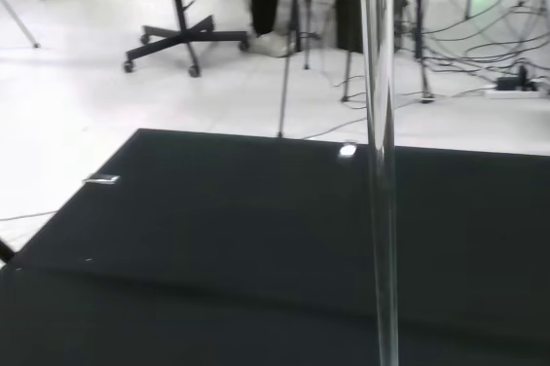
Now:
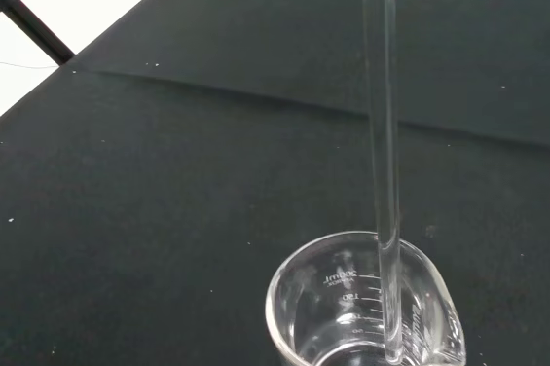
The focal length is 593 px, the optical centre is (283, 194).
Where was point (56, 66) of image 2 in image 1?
[1, 264]
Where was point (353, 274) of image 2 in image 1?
out of view
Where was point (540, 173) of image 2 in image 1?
[372, 336]
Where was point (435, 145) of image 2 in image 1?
[304, 318]
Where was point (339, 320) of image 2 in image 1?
out of view
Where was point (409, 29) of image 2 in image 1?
[281, 225]
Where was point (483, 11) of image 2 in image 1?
[331, 210]
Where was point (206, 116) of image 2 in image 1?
[134, 303]
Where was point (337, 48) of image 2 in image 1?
[230, 241]
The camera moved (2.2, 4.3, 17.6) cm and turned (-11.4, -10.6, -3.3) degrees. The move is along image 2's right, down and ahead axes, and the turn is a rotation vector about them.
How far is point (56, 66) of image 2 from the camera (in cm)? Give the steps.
Same point in image 1: (1, 264)
Lens distortion: small
With the camera's turn undone = (1, 264) rotated by (11.4, 10.6, 3.3) degrees = (126, 132)
Disparity in x = 126 − 56 = 70 px
Pixels from centre = 126 − 283 = -157 px
Depth = (focal length × move right − pixels from centre × move ahead) ÷ disparity = (593 × 2.2 − (-157) × 17.6) ÷ 70 = (1304.6 − (-2763.2)) ÷ 70 = 4067.8 ÷ 70 = 58.1 cm
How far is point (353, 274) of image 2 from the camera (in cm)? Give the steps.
Same point in image 1: out of view, so can't triangulate
Depth ≈ 25.4 cm
